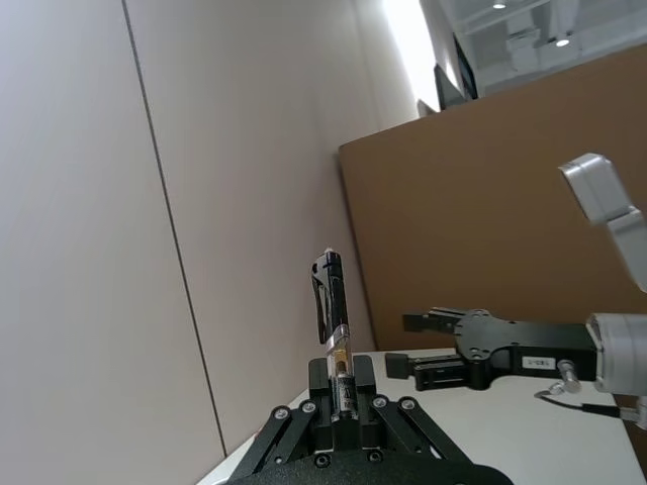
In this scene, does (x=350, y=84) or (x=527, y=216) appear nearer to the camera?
(x=527, y=216)

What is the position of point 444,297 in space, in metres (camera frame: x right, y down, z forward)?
(0.286, 0.146, 0.956)

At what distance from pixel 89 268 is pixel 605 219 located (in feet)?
1.64

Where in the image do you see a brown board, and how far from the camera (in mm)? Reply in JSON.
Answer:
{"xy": [486, 201], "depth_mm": 881}

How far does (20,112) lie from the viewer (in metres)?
0.41

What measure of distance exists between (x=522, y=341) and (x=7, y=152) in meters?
0.51

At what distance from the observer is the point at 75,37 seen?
476 millimetres

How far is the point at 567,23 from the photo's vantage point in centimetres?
327.6

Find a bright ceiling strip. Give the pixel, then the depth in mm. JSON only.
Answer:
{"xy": [408, 31], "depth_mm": 1977}

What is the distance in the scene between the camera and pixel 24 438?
1.232 feet

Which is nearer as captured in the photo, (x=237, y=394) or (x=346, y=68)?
(x=237, y=394)

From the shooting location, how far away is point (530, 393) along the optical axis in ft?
2.15

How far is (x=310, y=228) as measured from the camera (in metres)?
0.90

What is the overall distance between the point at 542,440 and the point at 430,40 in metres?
2.42

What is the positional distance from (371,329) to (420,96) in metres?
1.36

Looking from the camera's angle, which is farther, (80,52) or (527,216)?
(527,216)

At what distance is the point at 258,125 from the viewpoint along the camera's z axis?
779mm

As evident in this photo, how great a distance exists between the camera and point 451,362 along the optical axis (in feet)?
1.00

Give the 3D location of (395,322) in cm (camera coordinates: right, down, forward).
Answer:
(18.2, 22.3, 102.9)
